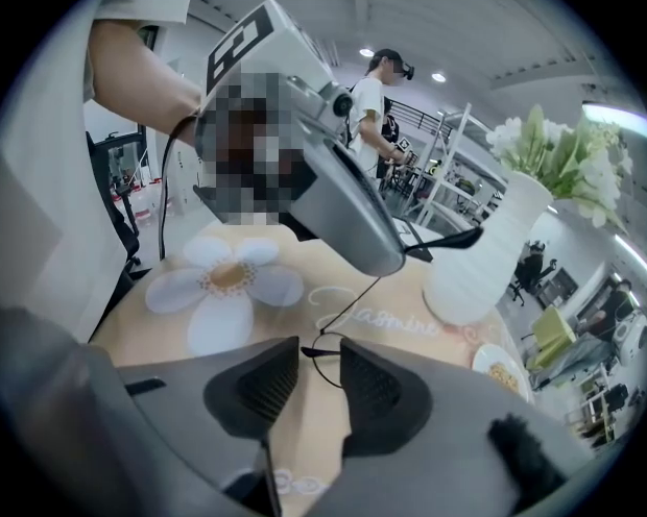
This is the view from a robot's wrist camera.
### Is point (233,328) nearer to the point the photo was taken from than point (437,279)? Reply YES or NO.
YES

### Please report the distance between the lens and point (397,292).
Estimated at 21.1 centimetres.

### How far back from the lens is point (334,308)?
Maybe 16.9 centimetres.

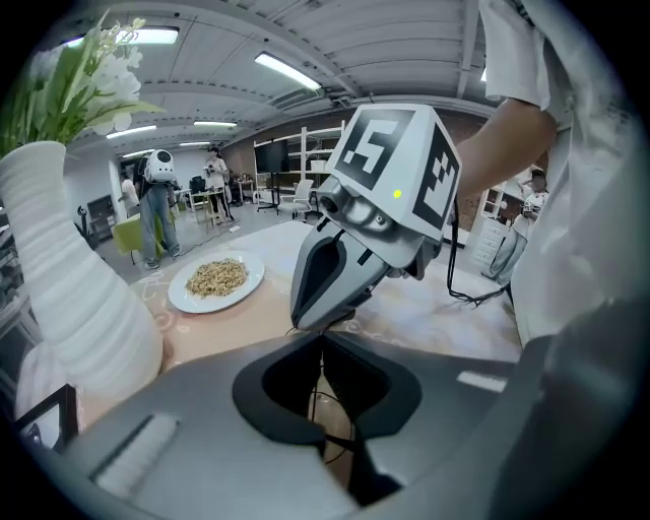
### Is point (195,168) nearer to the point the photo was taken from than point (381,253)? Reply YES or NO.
NO

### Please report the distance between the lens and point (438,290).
Estimated at 21.2 centimetres.

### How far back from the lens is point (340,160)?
Maybe 11.8 centimetres.

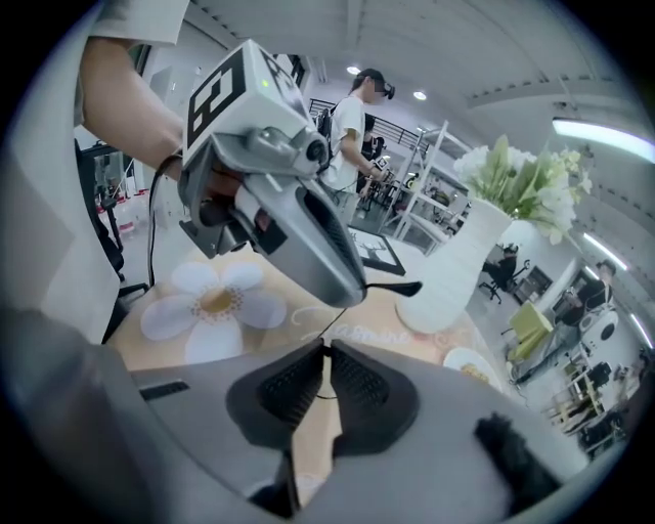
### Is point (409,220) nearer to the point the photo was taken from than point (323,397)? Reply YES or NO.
NO

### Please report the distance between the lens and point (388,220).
Estimated at 257.4 centimetres.

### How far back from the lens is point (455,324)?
Maybe 25.4 centimetres.

